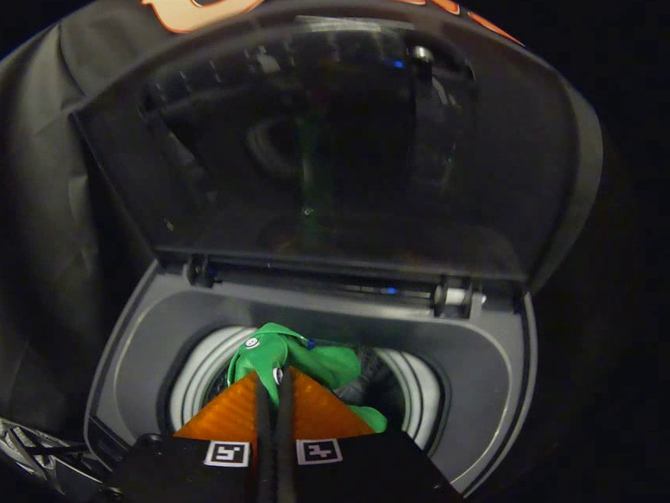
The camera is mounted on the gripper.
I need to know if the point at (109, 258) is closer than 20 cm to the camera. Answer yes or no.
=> No
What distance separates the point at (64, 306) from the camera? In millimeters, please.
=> About 316 mm
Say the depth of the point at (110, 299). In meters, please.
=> About 0.456 m
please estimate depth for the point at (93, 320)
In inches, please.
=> About 15.5 in
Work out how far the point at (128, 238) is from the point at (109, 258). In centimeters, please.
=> About 8.6 cm
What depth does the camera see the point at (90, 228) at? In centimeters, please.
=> About 38.5 cm
